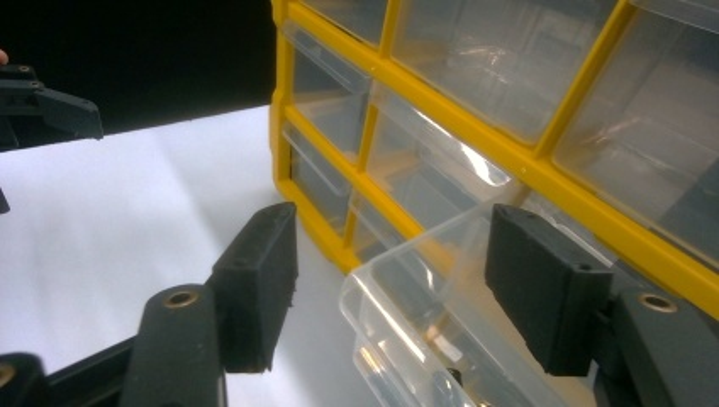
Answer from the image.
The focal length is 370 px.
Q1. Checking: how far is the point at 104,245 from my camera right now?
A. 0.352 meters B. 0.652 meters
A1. A. 0.352 meters

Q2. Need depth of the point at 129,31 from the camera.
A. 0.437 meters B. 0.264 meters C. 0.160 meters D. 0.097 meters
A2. A. 0.437 meters

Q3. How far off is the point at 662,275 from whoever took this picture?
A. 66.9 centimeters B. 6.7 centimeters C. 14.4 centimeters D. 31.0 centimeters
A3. C. 14.4 centimeters

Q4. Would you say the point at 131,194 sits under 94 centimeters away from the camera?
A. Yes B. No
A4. A. Yes

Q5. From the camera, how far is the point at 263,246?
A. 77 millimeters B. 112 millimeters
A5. A. 77 millimeters

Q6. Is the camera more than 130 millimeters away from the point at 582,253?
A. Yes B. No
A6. B. No

